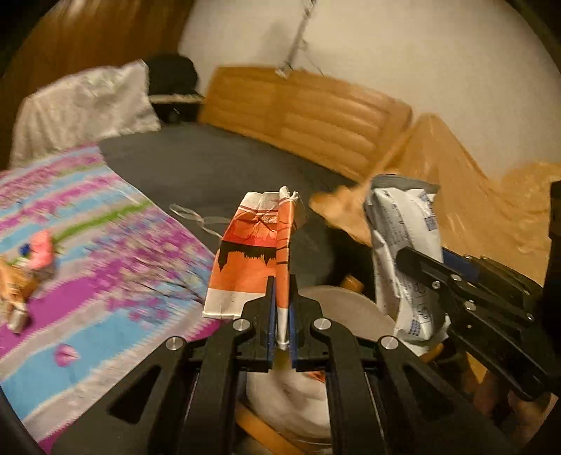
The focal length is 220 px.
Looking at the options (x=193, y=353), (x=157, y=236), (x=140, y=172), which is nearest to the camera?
(x=193, y=353)

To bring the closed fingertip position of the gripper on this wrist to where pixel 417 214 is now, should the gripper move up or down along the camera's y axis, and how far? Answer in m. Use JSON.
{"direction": "up", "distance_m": 0.048}

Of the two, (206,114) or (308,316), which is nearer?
(308,316)

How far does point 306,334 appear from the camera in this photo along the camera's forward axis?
0.250 feet

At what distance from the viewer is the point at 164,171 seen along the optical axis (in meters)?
0.690

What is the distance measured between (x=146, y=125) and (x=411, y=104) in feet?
5.527

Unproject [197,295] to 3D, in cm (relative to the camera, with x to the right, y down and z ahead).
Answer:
(-14.2, 10.9, 33.0)

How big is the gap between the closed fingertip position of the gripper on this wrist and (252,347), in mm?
63

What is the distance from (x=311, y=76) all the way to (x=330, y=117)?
1.029 ft

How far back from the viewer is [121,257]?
1.100ft

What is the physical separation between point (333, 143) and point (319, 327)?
117.3 centimetres

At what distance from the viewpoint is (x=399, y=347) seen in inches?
2.39

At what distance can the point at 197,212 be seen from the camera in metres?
0.532

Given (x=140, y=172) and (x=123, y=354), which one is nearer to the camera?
(x=123, y=354)

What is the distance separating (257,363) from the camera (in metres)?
0.063

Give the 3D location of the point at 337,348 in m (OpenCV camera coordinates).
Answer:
(0.019, 0.040, 0.063)

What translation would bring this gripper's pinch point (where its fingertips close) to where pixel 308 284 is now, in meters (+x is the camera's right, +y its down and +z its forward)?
(0.054, 0.076, 0.306)

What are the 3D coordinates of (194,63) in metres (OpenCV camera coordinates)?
(-0.862, -1.629, 1.486)

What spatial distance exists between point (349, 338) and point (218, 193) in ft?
2.083

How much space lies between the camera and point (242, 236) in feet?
0.483

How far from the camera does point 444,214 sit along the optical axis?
525 millimetres

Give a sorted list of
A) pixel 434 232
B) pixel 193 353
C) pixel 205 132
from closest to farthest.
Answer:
pixel 193 353, pixel 434 232, pixel 205 132

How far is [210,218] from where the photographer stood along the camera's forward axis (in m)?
0.522

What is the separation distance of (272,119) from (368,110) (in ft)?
1.964

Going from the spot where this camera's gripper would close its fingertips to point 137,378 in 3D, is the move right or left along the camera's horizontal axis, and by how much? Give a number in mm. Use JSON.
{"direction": "left", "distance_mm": 45}

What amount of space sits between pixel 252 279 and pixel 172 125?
1704mm

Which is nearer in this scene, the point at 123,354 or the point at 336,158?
the point at 123,354
